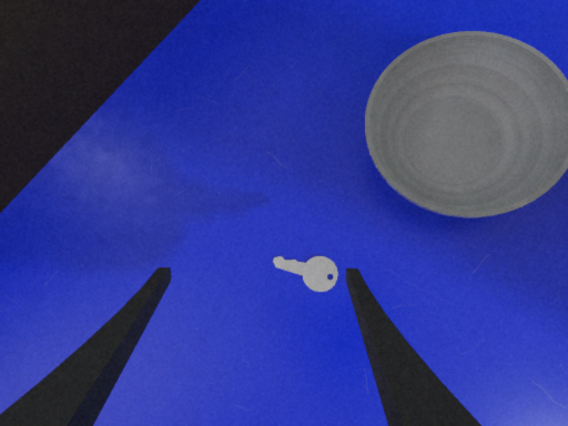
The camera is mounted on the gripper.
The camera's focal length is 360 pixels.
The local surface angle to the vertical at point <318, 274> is 90 degrees.
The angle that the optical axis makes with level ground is 74 degrees.
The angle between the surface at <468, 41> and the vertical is 11 degrees.
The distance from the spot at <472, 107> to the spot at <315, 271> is 143mm.
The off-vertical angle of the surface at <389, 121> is 50 degrees.
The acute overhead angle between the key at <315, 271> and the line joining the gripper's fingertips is 8 degrees.
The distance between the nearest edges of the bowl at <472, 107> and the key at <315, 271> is 58mm.
